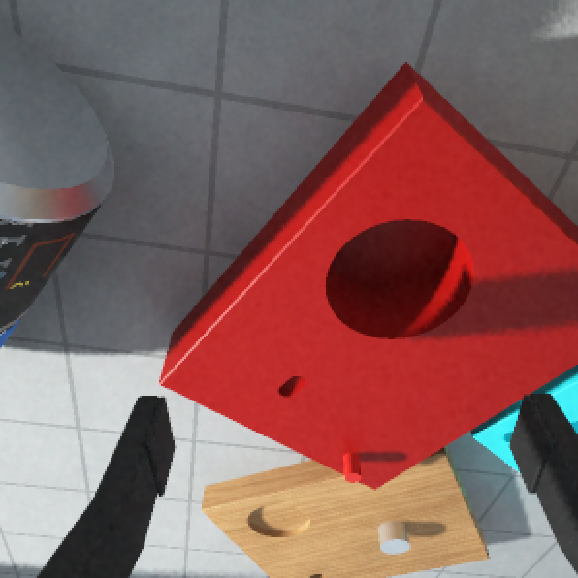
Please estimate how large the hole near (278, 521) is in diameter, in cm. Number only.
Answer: 3
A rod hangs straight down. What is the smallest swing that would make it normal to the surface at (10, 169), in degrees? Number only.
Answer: 90
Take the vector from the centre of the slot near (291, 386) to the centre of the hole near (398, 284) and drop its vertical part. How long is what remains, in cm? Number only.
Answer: 5
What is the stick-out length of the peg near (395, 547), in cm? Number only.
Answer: 1
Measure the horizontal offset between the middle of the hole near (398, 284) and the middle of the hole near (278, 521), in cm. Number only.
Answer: 15
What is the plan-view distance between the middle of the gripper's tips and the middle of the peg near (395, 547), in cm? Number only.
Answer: 14
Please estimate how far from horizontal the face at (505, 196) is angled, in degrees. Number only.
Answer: 0
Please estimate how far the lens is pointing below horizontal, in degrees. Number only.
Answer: 53
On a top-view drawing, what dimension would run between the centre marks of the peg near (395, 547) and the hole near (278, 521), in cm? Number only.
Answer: 5
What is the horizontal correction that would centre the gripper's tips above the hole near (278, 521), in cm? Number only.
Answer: 13
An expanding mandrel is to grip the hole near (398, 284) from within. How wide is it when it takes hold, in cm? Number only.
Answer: 4
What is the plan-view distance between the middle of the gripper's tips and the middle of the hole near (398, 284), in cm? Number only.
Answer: 2
